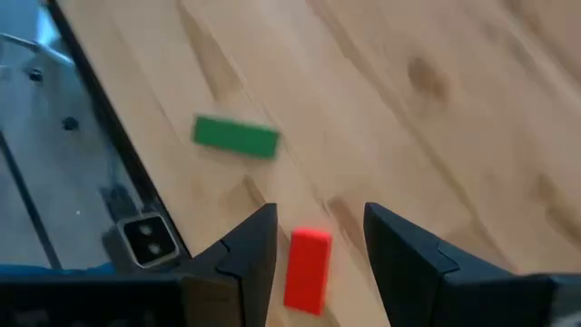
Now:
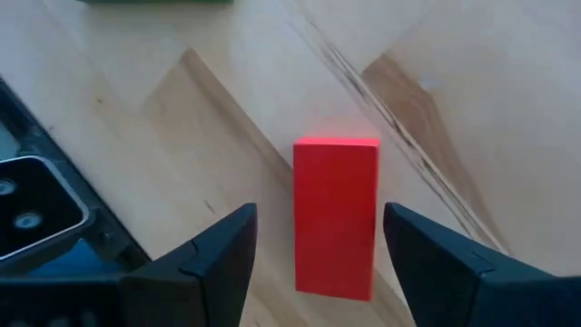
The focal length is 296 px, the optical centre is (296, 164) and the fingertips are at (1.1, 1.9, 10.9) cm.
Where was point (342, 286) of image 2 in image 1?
[306, 305]
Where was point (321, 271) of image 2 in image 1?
[297, 296]
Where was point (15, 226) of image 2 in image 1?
[150, 250]
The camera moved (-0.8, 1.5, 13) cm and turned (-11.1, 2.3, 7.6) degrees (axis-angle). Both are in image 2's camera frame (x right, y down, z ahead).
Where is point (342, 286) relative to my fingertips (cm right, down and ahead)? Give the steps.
Match in image 1: (306, 305)
Lens distortion: small
Corrected for the turn = (306, 305) rotated by (11.1, -2.3, -7.6) degrees = (307, 238)
Disparity in y = 238 − 286 = -48 px
Pixels from centre = 238 − 164 = 74 px
Depth = (focal length × move down − pixels from centre × move ahead) / disparity = (296 × 1.5 − 74 × 13) / (-48) = (444 − 962) / (-48) = -518 / (-48) = 10.8 cm
Right of the camera = (x − centre x) × depth / focal length = (342 − 296) × 10.8 / 296 = 1.7 cm
Down from the camera = (y − centre y) × depth / focal length = (286 − 164) × 10.8 / 296 = 4.5 cm
Offset = (right, down, depth) − fingertips = (1.7, 4.5, 10.8) − (1.1, 1.9, 10.9) = (0.6, 2.6, -0.1) cm
Is that point where the fingertips would close? no
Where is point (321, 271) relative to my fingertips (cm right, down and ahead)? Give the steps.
Match in image 1: (297, 296)
Lens distortion: small
Corrected for the turn = (297, 296) rotated by (11.1, -2.3, -7.6) degrees = (298, 232)
Disparity in y = 232 − 271 = -39 px
Pixels from centre = 232 − 164 = 68 px
Depth = (focal length × move down − pixels from centre × move ahead) / disparity = (296 × 1.5 − 68 × 13) / (-39) = (444 − 884) / (-39) = -440 / (-39) = 11.3 cm
Right of the camera = (x − centre x) × depth / focal length = (321 − 296) × 11.3 / 296 = 1.0 cm
Down from the camera = (y − centre y) × depth / focal length = (271 − 164) × 11.3 / 296 = 4.1 cm
Offset = (right, down, depth) − fingertips = (1.0, 4.1, 11.3) − (1.1, 1.9, 10.9) = (-0.1, 2.2, 0.4) cm
Is that point where the fingertips would close? no
